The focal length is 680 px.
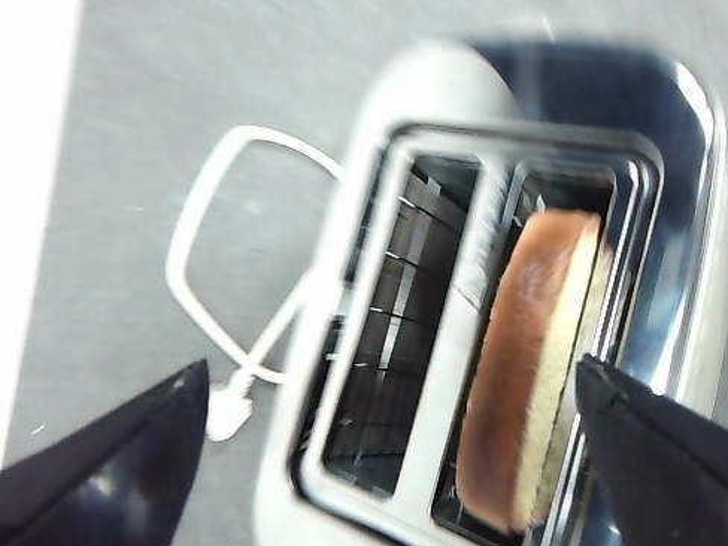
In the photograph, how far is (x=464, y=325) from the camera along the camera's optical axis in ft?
0.869

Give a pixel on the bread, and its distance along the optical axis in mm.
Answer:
[531,361], 229 mm

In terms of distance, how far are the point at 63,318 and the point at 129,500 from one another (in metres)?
0.631

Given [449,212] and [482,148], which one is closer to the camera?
[482,148]

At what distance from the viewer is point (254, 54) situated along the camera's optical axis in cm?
61.3

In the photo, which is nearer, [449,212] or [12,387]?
[449,212]

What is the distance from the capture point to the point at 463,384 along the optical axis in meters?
0.261

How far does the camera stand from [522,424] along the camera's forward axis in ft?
0.748

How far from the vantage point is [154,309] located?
0.616 metres

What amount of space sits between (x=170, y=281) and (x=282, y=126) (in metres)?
0.171

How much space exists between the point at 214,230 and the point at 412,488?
38.4 cm

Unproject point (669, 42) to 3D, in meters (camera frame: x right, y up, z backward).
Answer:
(0.196, 0.149, -0.424)

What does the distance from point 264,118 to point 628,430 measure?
0.527 meters

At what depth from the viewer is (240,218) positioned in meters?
0.580

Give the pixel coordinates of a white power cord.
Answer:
(176, 254)

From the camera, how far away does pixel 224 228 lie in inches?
23.17

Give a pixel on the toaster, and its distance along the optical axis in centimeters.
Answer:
(354, 287), 29.6 centimeters

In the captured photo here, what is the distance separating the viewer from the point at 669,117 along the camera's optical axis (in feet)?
0.779

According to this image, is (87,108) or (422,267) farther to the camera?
(87,108)

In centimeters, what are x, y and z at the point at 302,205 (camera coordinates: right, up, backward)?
(-5.0, 5.5, -54.8)
